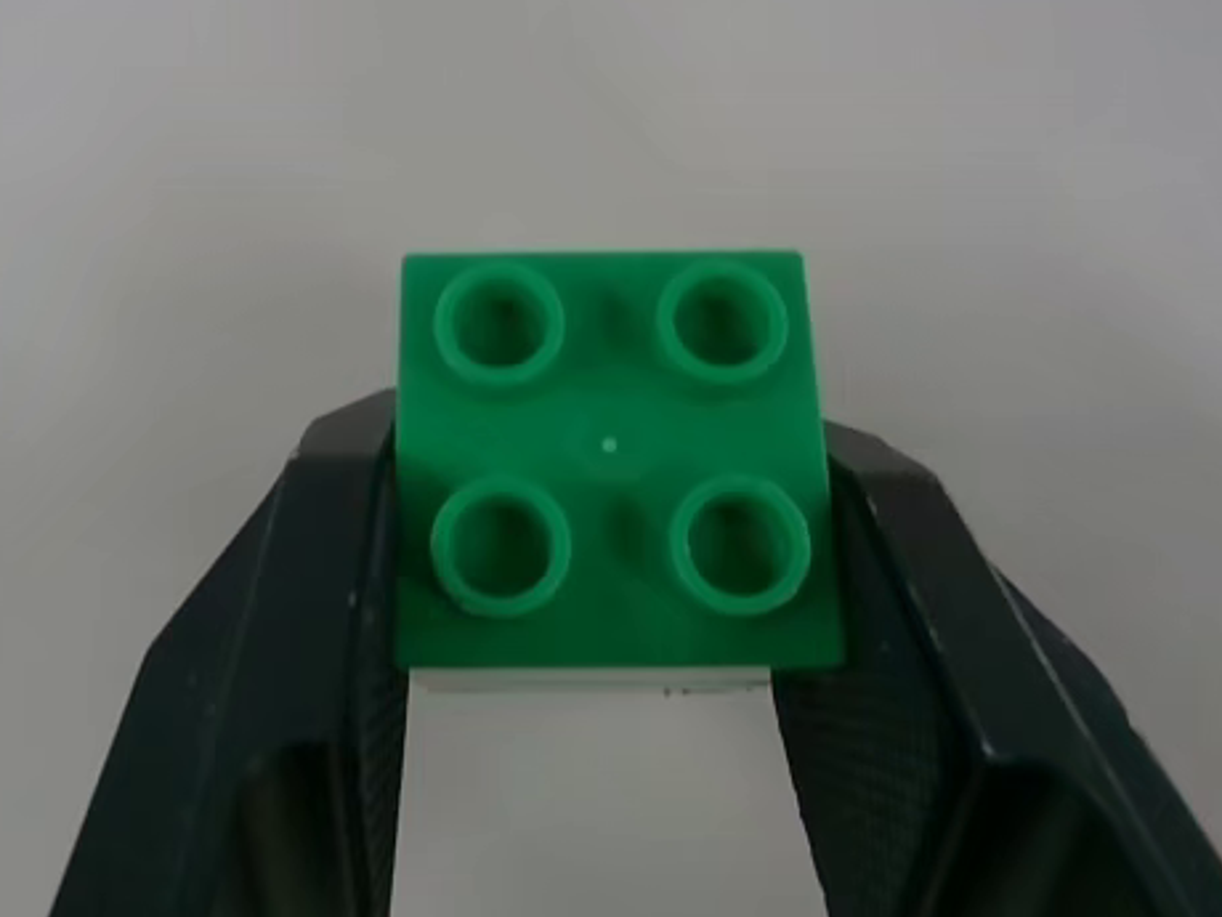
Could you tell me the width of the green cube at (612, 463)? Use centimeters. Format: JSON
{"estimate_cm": 3.1}
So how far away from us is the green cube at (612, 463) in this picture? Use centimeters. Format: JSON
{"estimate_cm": 7.8}
